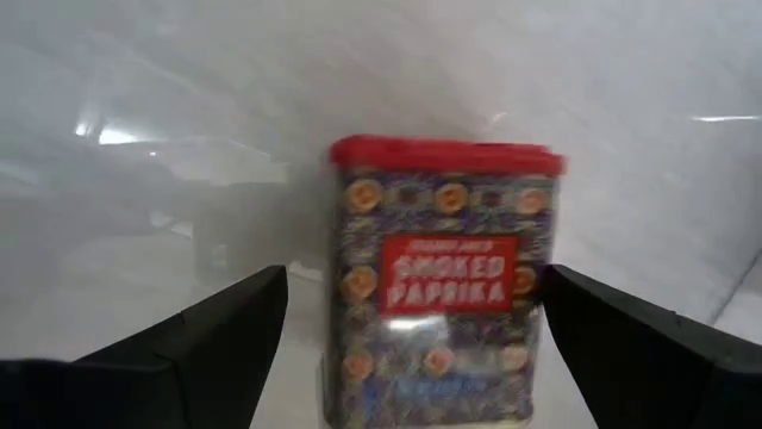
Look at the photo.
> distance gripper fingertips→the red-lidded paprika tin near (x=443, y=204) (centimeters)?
3 centimeters away.
